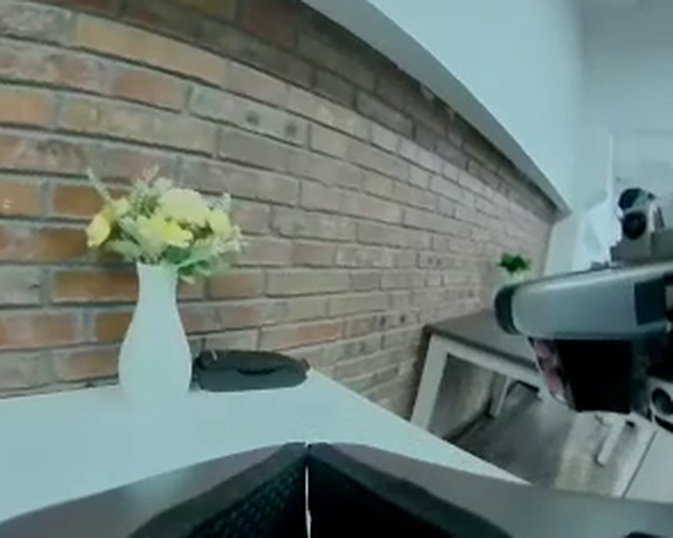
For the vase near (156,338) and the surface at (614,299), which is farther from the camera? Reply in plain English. Measured from the camera, the farther of the vase near (156,338) and the surface at (614,299) is the vase near (156,338).
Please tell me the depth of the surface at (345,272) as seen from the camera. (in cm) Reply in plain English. The camera sees the surface at (345,272) at a depth of 79.5 cm.
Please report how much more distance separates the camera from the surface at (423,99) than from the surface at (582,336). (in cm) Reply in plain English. The front-to-back separation from the surface at (582,336) back to the surface at (423,99) is 76.4 cm.
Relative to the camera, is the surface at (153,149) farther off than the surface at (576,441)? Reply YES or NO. NO
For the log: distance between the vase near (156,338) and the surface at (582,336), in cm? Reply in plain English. The distance separating the vase near (156,338) and the surface at (582,336) is roughly 44.8 cm.
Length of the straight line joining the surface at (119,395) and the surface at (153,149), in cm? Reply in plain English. The actual distance between the surface at (119,395) and the surface at (153,149) is close to 36.4 cm.
